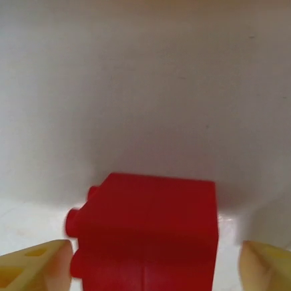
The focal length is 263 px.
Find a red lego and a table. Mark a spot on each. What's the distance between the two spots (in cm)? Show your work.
Red lego: pixel (148, 240), depth ≈ 6.8 cm
Table: pixel (155, 80), depth ≈ 8.4 cm
Gap in the image plane ≈ 4.6 cm
Depth gap = 8.4 - 6.8 = 1.6 cm
Total distance = √(gap in the image plane² + depth gap²) = √(4.6² + 1.6²) = 4.9 cm
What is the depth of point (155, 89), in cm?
8.5
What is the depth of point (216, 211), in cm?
7.6
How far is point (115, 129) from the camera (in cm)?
9.2
